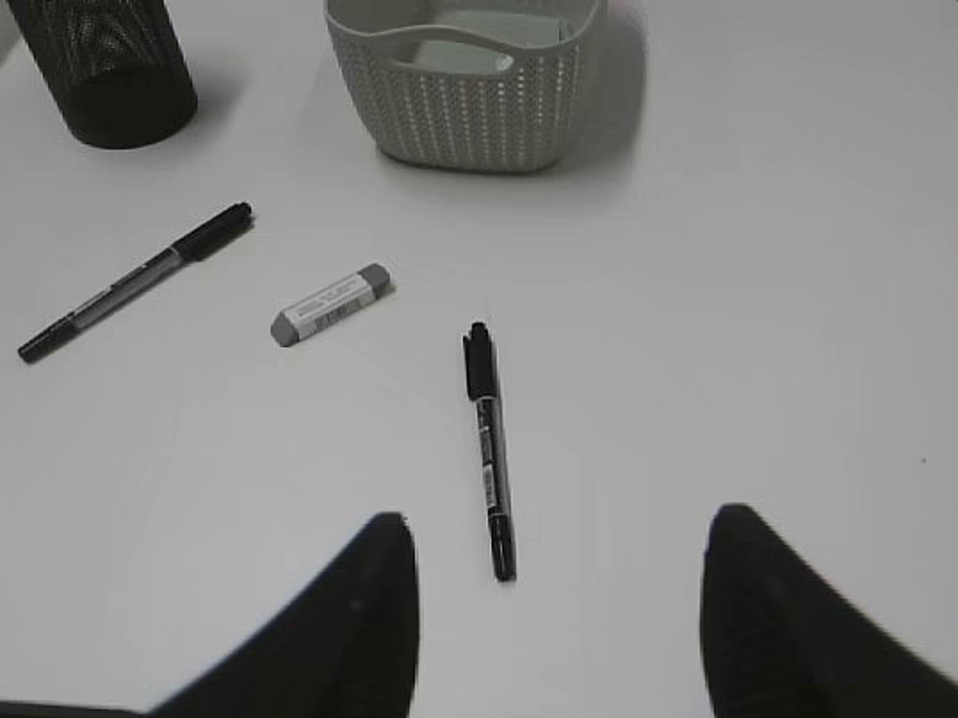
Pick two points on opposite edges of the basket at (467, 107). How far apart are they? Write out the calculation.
Real size ≈ 13.8 cm
Edges: (348, 87), (595, 87)
Size in pixels = 595 - 348 = 247 px
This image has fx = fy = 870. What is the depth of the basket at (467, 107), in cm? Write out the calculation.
Distance from the camera = focal length · real size / size in pixels = 870 · 13.8 / 247 = 48.6 cm
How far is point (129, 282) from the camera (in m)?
0.451
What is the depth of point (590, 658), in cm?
34.5
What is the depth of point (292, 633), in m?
0.087
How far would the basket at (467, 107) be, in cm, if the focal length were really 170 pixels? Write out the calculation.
Distance from the camera = focal length · real size / size in pixels = 170 · 13.8 / 247 = 9.5 cm
